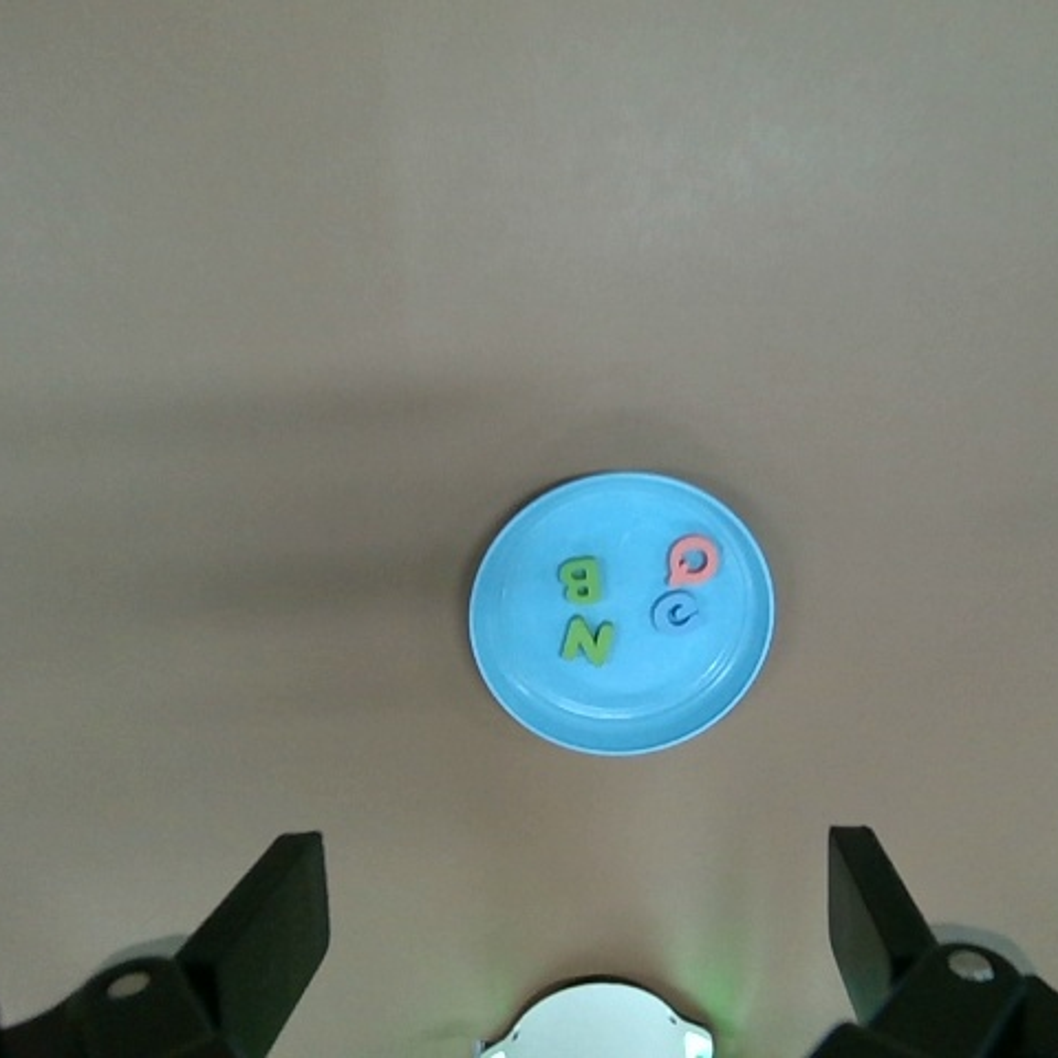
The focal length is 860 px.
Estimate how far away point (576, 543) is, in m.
0.556
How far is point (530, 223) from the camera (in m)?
0.496
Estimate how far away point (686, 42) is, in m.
0.475
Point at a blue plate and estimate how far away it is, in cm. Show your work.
Pixel: (620, 708)
Endpoints: (468, 613), (774, 613)
Size in the image = 774 - 468 = 306 px
Actual size ≈ 19.9 cm
Depth = focal length · actual size / size in the image = 860 · 19.9 / 306 = 55.9 cm
